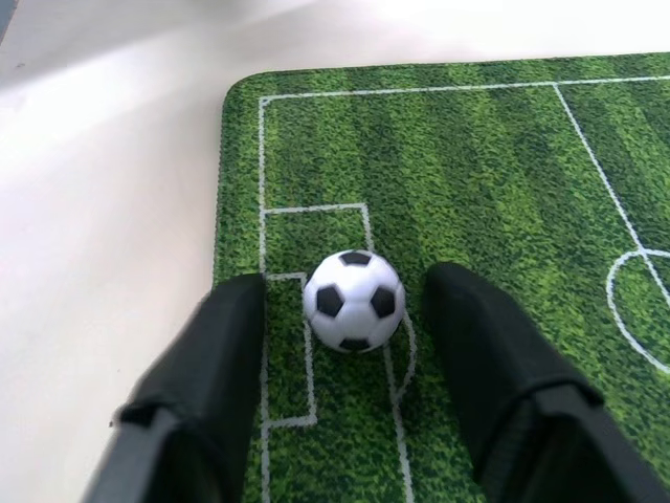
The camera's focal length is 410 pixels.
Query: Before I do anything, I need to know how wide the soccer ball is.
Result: ~21 mm
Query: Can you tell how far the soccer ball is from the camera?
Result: ~83 mm
